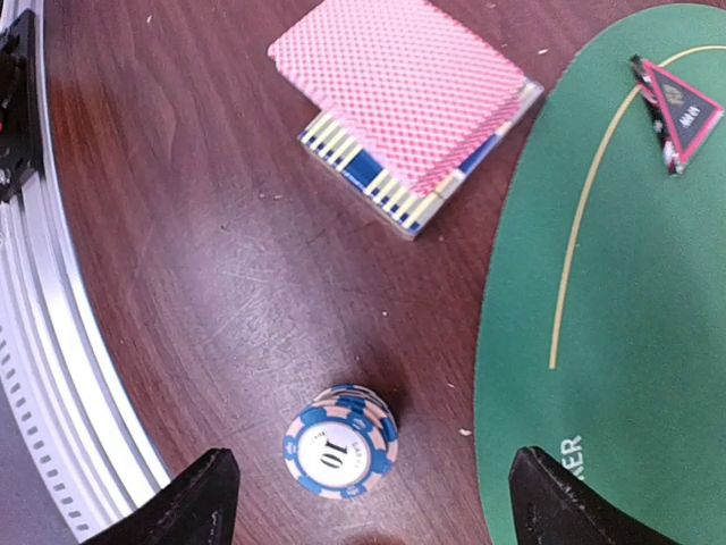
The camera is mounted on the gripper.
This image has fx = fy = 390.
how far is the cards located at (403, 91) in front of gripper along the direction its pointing 8.8 cm
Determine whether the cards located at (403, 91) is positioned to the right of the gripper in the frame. yes
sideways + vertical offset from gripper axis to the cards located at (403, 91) 1.1 cm to the right; 9.5 cm up
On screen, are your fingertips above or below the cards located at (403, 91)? below
